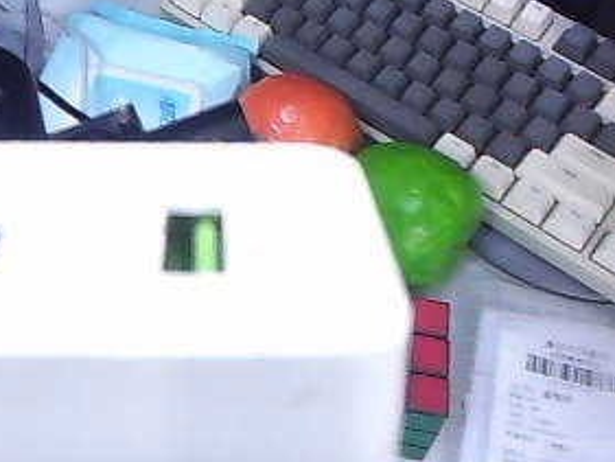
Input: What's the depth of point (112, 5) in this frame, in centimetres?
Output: approximately 60.7 centimetres
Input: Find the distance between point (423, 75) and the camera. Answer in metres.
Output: approximately 0.587 metres
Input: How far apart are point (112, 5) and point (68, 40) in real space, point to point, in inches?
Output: approximately 1.7 inches
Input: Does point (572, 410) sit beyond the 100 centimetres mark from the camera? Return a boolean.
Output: false
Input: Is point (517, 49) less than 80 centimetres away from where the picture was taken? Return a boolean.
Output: true
